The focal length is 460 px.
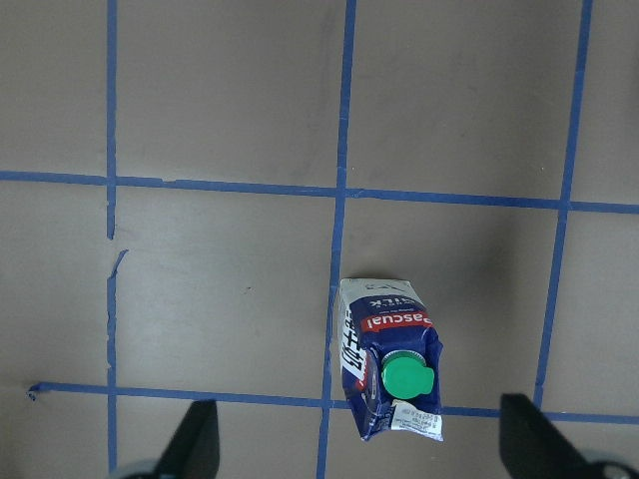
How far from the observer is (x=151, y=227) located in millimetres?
501

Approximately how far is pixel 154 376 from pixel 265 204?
0.23 m

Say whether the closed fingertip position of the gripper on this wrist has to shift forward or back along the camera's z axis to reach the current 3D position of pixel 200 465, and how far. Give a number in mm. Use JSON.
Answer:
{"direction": "back", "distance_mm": 35}

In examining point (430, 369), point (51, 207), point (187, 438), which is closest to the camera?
point (187, 438)

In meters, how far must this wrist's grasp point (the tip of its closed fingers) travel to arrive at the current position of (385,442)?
0.42

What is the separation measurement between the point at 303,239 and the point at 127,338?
0.23m

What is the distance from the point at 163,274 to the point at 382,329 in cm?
27.9

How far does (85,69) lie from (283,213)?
25.1cm

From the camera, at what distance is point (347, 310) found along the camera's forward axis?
1.317 feet

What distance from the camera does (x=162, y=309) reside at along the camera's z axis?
51.4cm

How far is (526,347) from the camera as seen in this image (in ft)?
1.68

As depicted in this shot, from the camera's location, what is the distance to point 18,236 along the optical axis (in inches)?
19.87

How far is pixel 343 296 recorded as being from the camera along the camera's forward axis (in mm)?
452

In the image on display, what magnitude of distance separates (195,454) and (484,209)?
0.43 metres

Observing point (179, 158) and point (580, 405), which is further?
point (580, 405)

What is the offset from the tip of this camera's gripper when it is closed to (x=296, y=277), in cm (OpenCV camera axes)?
(-4.0, -1.6, 34.6)

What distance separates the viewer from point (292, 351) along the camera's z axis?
51.8 cm

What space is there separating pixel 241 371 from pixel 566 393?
1.202 feet

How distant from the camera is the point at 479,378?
1.703ft

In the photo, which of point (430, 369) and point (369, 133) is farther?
point (369, 133)

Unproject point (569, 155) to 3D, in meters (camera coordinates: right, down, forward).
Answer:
(0.257, -0.088, 0.481)

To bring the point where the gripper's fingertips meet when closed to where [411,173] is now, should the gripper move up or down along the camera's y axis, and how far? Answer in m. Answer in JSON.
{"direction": "up", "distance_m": 0.127}

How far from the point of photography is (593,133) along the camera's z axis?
47.7cm

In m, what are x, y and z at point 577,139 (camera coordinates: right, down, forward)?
(0.264, -0.104, 0.479)

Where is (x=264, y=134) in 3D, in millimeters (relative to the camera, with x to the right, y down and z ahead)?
(-60, -110, 483)

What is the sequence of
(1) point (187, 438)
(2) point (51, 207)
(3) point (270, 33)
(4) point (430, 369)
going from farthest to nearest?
1. (2) point (51, 207)
2. (3) point (270, 33)
3. (4) point (430, 369)
4. (1) point (187, 438)
